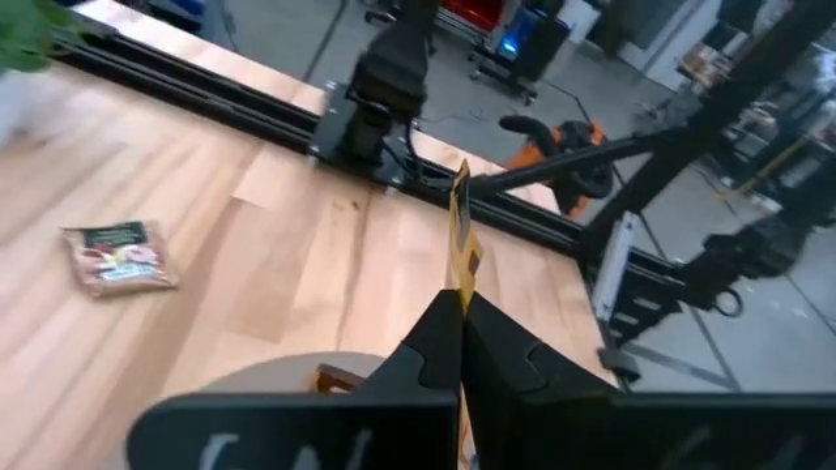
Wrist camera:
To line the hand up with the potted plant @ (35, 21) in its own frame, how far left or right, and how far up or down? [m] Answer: 0.298 metres left / 0.101 metres up
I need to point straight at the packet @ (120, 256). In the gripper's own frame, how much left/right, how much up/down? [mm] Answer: 251 millimetres left / 72 millimetres down
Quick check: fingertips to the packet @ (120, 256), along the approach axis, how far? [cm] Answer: 21.3 centimetres
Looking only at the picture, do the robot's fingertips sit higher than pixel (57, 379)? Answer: yes
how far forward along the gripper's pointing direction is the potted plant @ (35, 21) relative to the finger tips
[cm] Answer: 25.2 centimetres
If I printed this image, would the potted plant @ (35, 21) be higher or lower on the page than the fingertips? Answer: higher
